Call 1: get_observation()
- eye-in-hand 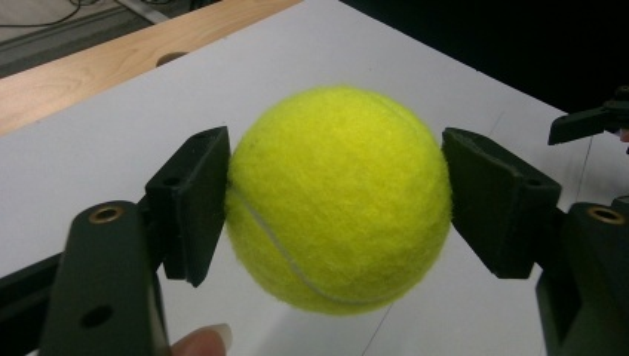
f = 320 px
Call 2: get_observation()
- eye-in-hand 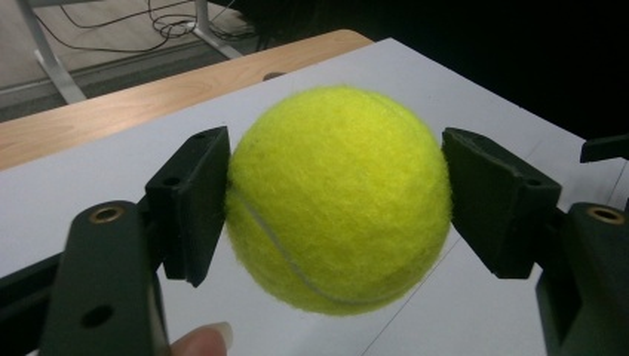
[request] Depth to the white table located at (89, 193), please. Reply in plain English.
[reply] The white table located at (89, 193) has a depth from the camera of 0.261m.
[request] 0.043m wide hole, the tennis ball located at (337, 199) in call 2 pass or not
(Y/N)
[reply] N
